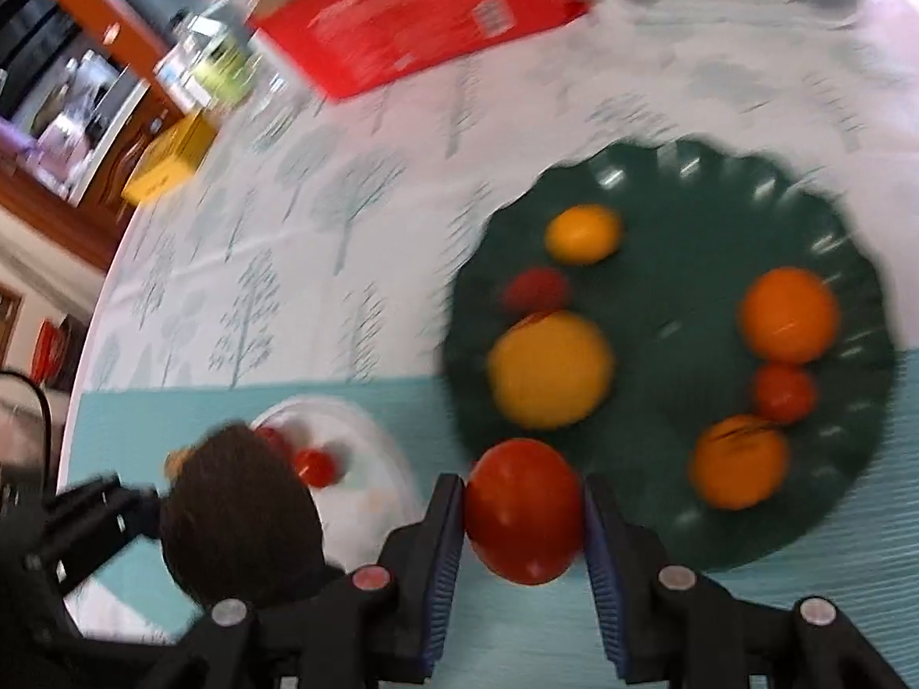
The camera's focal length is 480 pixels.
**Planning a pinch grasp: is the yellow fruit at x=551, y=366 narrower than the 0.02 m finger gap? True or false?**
false

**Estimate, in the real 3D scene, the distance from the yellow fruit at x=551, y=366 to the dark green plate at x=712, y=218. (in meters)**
roughly 0.136 m

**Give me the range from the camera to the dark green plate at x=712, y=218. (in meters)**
roughly 0.250 m

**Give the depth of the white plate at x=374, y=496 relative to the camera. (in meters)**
roughly 0.267 m

